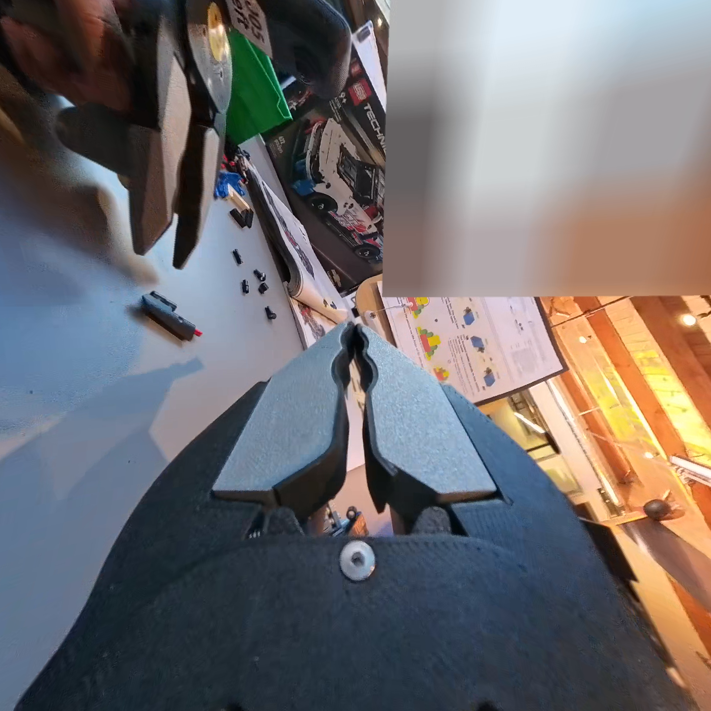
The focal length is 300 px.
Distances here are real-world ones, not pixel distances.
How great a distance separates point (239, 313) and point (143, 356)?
0.122m

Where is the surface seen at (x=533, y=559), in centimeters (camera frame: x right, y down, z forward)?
(3.2, 3.7, 5.4)

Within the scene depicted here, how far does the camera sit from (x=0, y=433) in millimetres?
109

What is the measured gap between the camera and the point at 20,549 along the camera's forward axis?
10.2cm

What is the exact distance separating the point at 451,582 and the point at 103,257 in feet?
0.767

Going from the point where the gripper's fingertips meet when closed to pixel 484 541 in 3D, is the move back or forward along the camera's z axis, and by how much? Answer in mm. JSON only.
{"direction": "back", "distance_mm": 97}

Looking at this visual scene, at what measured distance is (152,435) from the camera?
16.0 cm

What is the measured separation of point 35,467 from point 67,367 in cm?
4.5

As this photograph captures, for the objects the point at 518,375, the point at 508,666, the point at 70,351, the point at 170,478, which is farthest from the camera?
the point at 518,375

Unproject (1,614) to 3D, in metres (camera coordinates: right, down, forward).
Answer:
(-0.110, 0.081, 0.093)

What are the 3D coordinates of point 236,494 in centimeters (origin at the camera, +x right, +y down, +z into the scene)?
(-2.6, 3.0, 6.4)

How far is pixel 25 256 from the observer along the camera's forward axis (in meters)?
0.142

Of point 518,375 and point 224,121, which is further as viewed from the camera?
point 518,375

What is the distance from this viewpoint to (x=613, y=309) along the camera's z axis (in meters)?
4.565

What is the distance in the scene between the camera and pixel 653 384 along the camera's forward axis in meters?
4.443

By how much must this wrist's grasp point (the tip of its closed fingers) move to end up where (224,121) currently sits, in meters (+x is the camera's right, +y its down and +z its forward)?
(-0.100, -0.166, 0.076)

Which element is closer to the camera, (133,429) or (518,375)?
(133,429)

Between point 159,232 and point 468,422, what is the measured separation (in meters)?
0.196

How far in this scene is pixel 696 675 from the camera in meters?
4.640

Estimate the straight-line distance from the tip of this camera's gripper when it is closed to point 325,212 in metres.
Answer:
0.604

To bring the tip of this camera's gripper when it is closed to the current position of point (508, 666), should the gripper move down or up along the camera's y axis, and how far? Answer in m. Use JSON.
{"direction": "down", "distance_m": 0.055}

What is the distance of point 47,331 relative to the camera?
13.7 centimetres

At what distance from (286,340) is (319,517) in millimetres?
209

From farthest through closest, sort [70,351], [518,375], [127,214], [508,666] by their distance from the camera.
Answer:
1. [518,375]
2. [127,214]
3. [70,351]
4. [508,666]

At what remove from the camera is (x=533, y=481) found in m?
0.067

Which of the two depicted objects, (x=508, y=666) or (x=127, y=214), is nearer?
(x=508, y=666)

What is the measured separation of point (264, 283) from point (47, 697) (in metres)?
0.350
